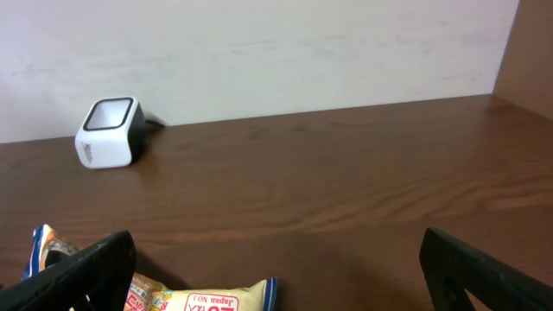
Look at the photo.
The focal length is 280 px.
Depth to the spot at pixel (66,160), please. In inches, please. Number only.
19.6
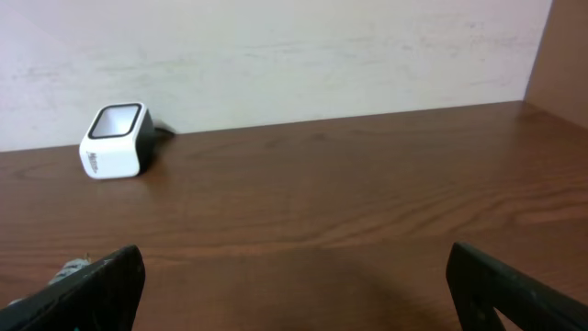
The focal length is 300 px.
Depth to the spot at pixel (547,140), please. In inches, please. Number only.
17.7
